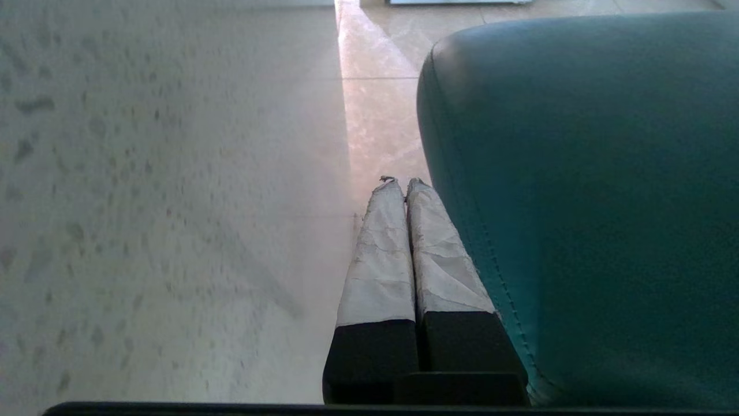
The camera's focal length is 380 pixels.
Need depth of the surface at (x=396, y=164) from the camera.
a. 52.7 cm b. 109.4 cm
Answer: b
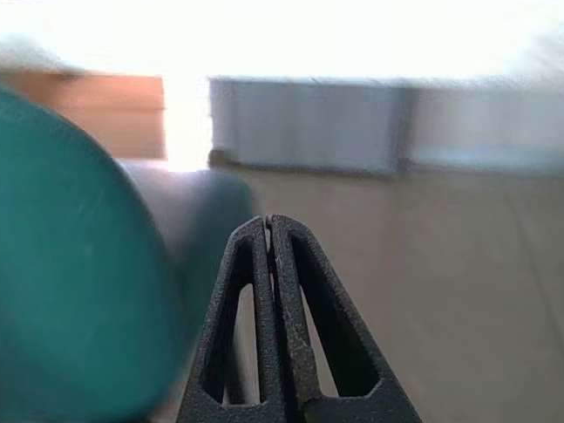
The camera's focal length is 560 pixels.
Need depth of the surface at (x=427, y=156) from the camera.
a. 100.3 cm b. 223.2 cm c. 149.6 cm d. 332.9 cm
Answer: b
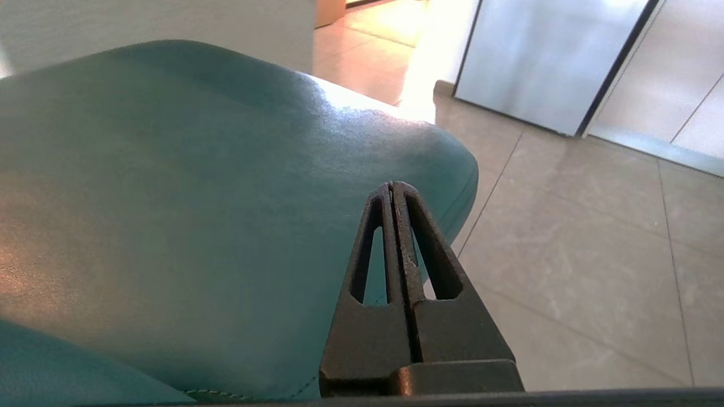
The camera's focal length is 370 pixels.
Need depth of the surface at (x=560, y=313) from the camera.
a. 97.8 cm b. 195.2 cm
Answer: a
